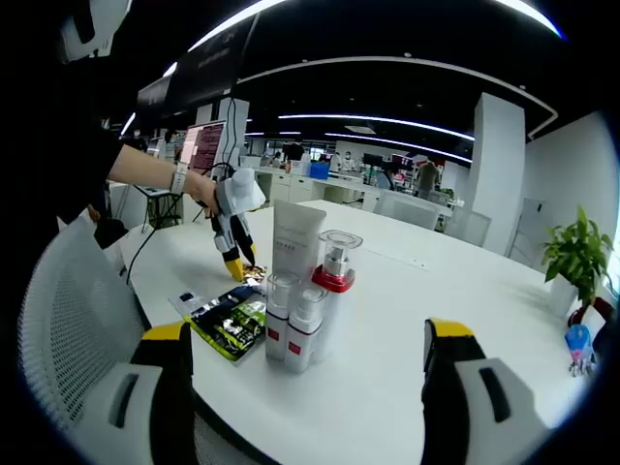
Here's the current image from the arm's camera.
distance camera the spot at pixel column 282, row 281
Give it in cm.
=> Depth: 19.1 centimeters.
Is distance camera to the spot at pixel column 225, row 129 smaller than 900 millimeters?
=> Yes.
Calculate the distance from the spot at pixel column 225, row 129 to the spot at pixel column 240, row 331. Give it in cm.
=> Looks like 68.6 centimeters.
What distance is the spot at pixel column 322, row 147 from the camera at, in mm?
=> Roughly 5209 millimeters from the viewpoint.
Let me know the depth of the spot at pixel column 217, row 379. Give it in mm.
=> I'd estimate 171 millimeters.
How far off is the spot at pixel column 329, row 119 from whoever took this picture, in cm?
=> Roughly 492.2 centimeters from the viewpoint.
